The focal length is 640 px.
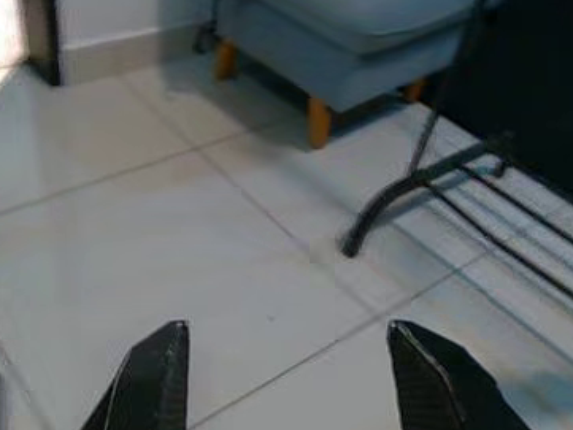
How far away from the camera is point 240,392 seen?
907 mm

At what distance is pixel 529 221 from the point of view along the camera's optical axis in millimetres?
1283

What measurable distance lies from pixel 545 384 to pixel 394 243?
0.34 metres

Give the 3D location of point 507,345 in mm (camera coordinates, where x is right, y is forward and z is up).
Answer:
(351, 1048, -210)

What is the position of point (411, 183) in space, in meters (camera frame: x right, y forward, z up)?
(0.209, 1.114, 0.052)

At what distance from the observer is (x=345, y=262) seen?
1.13 m

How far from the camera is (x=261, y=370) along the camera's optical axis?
94.0 cm

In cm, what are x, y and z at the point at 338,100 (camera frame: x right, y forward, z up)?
(9.4, 122.6, 21.1)

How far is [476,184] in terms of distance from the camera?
134.2 centimetres

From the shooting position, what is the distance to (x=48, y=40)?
1.31 m

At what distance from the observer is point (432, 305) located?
1.08 m

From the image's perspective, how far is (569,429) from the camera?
95.5 cm

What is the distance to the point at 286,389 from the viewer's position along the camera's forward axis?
0.92 m
